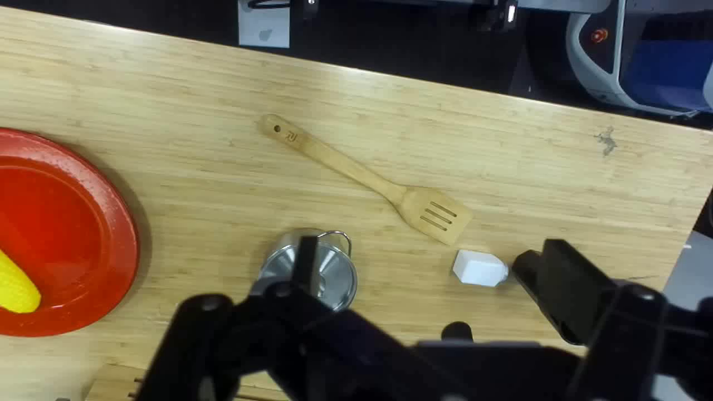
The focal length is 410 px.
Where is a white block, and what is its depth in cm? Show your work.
Pixel: (479, 268)
Edge pixels: (453, 264), (507, 273)
Span in pixels = sqrt((507 - 453)**2 + (273 - 264)**2) = 55 px
Actual span ~ 7.5 cm
Distance from the camera = focal length * actual span / span in pixels = 410 * 7.5 / 55 = 55.9 cm
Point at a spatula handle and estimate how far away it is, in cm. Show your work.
Pixel: (278, 128)
Edge pixels: (260, 119), (402, 195)
Span in pixels = sqrt((402 - 260)**2 + (195 - 119)**2) = 161 px
Actual span ~ 19.9 cm
Distance from the camera = focal length * actual span / span in pixels = 410 * 19.9 / 161 = 50.7 cm
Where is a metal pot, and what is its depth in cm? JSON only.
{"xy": [332, 259], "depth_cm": 48.4}
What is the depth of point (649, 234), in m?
0.630
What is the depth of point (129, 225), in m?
0.473
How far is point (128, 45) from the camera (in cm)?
41.9
